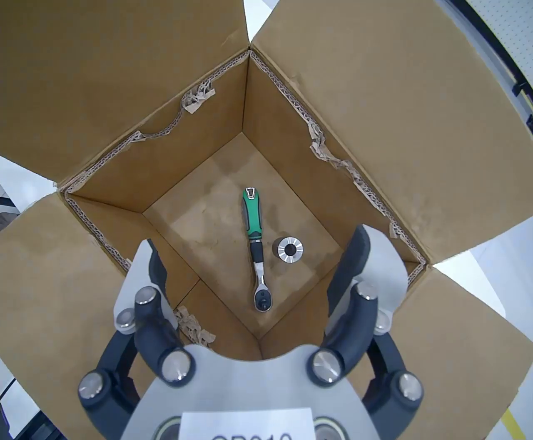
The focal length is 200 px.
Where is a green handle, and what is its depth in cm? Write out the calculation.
Pixel: (250, 194)
Endpoints: (249, 187), (253, 239)
Size in the image = √((253 - 249)² + (239 - 187)²) = 52 px
Real size ≈ 8.5 cm
Distance from the camera = focal length · real size / size in the image = 200 · 8.5 / 52 = 32.7 cm
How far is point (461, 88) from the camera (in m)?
0.14
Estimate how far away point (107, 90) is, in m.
0.14
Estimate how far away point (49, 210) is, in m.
0.17
